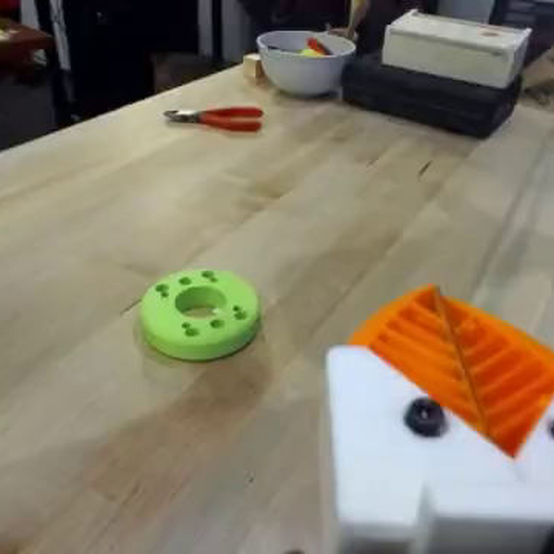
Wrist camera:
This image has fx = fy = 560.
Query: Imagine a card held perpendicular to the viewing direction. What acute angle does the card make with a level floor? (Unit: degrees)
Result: 54
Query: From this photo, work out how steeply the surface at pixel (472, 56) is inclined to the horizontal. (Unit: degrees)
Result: 88
